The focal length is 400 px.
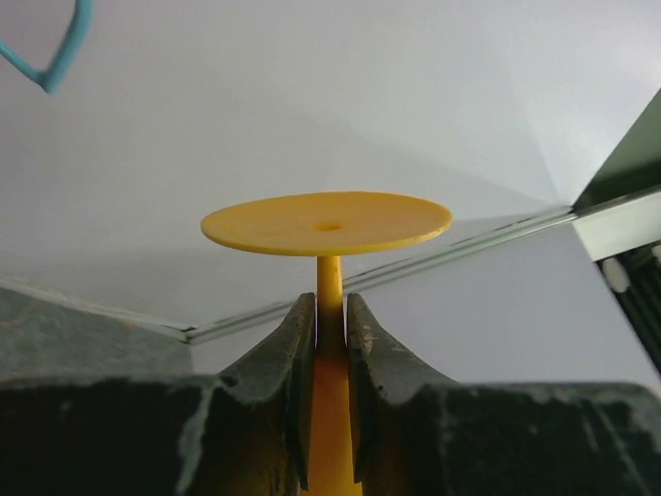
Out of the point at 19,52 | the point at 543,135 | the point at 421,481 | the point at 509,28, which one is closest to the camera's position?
the point at 421,481

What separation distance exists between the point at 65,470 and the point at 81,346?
28.15 inches

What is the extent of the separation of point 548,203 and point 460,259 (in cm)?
22.2

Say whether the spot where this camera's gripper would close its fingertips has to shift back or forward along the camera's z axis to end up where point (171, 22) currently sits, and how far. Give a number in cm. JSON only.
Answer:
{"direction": "forward", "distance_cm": 14.8}

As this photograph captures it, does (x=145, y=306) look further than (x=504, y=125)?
Yes

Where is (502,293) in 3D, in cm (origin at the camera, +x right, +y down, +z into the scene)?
(36.6, 10.3, 88.7)

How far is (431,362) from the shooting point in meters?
0.868

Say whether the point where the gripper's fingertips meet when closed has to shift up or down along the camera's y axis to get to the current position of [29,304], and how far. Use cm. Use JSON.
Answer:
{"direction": "down", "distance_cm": 6.0}

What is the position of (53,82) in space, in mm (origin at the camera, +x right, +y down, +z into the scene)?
(-139, -81, 195)

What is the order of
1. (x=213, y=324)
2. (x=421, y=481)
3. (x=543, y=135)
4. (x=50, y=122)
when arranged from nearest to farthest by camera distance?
(x=421, y=481)
(x=50, y=122)
(x=543, y=135)
(x=213, y=324)

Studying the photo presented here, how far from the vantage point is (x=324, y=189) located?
545 mm

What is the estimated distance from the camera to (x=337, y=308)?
0.400 feet

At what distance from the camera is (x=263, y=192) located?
0.513 meters

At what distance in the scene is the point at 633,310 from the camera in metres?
2.122

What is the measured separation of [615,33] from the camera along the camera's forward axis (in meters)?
0.432

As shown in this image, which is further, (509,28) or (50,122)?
(509,28)

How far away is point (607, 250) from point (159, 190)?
1850mm

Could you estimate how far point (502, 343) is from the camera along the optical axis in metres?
0.851

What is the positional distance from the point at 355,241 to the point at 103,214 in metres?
0.447

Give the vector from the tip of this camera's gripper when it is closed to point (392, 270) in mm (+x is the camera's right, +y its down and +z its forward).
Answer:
(133, 34, 789)

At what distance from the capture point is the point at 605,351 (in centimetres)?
80.6

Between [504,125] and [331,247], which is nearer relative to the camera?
[331,247]

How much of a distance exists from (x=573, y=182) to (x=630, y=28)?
40.3cm

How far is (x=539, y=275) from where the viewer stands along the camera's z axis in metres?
0.885

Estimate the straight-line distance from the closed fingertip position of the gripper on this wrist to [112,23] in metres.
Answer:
0.277

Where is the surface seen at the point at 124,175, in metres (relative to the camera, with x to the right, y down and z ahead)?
(-0.221, -0.075, 0.417)

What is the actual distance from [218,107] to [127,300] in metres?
0.457
